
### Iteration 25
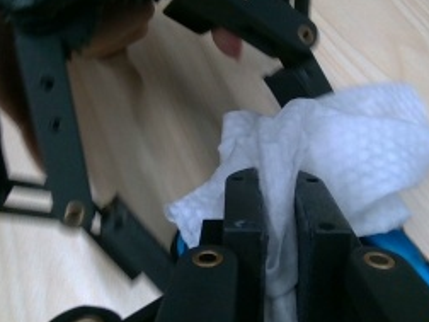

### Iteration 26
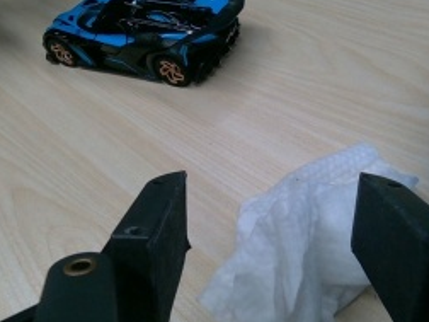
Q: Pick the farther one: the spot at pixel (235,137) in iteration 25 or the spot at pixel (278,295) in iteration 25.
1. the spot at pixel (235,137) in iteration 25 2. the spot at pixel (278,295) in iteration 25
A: 1.
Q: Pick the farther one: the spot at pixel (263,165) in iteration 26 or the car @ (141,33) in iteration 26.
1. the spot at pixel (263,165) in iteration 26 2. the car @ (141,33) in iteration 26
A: 2.
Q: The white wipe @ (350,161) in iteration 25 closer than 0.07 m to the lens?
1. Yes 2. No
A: 2.
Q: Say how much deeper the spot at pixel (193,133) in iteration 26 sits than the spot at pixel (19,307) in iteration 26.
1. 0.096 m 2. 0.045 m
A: 2.
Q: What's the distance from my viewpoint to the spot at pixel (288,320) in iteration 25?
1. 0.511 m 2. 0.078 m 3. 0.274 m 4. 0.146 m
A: 2.
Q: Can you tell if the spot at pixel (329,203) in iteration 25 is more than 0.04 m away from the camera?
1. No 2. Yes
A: 2.
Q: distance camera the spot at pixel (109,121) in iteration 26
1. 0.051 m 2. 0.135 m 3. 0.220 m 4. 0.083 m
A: 3.
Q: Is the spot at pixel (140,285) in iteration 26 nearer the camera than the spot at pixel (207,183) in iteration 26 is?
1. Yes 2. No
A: 1.
